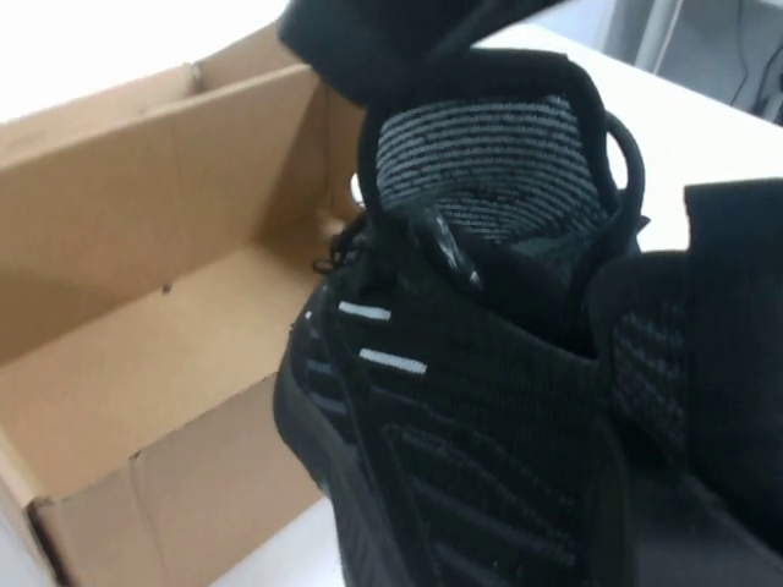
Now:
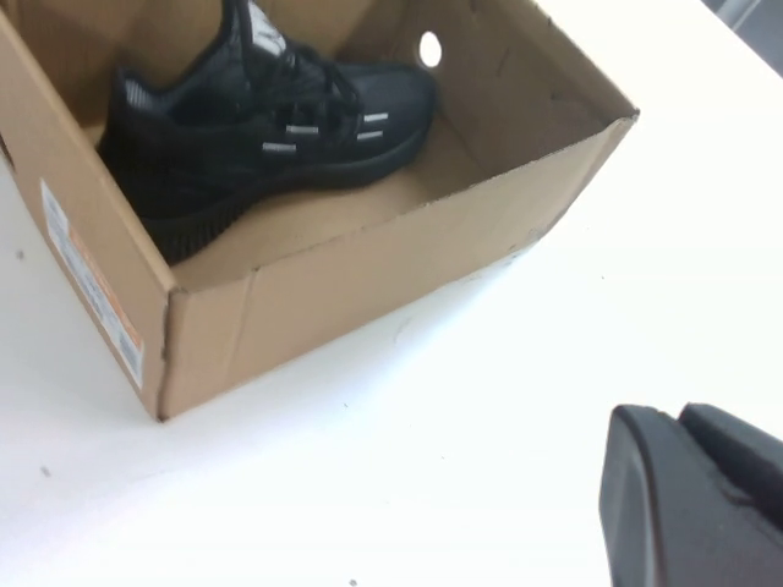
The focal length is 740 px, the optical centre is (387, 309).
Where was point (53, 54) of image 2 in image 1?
out of view
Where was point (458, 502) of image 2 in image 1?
out of view
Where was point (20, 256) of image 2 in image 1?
out of view
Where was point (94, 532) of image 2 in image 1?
out of view
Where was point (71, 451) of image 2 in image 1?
out of view
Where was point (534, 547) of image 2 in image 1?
out of view
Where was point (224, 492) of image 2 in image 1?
out of view
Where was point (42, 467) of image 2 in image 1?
out of view
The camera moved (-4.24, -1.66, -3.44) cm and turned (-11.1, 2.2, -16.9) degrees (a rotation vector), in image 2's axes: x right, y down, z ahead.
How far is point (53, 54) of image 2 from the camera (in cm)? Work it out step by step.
Same point in image 1: out of view, so can't triangulate
Depth ≈ 42.2 cm
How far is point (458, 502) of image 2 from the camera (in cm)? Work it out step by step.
Same point in image 1: out of view, so can't triangulate
Depth ≈ 42.1 cm
